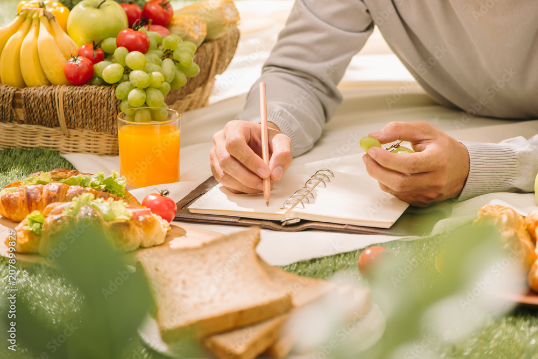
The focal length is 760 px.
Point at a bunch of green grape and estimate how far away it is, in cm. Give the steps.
Pixel: (146, 70)
Endpoints: (90, 83), (191, 60)
Size in pixels = sqrt((191 - 90)^2 + (83 - 60)^2) = 104 px
Actual size: about 15.1 cm
Distance from the camera = focal length * actual size / size in pixels = 760 * 15.1 / 104 = 110.3 cm
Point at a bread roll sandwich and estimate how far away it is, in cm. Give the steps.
Pixel: (96, 213)
Endpoints: (15, 228), (167, 222)
Size in pixels = sqrt((167 - 15)^2 + (228 - 222)^2) = 152 px
Actual size: about 16.3 cm
Distance from the camera = focal length * actual size / size in pixels = 760 * 16.3 / 152 = 81.5 cm
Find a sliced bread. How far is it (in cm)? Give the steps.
Pixel: (212, 287)
Endpoints: (153, 290), (285, 286)
Size in pixels = sqrt((285 - 153)^2 + (290 - 286)^2) = 132 px
Actual size: about 11.9 cm
Distance from the camera = focal length * actual size / size in pixels = 760 * 11.9 / 132 = 68.5 cm
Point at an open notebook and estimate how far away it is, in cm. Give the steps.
Pixel: (311, 200)
Endpoints: (190, 205), (408, 205)
Size in pixels = 408 - 190 = 218 px
Actual size: about 26.9 cm
Distance from the camera = focal length * actual size / size in pixels = 760 * 26.9 / 218 = 93.8 cm
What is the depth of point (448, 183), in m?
0.929
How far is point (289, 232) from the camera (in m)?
0.892
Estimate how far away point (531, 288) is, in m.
0.755
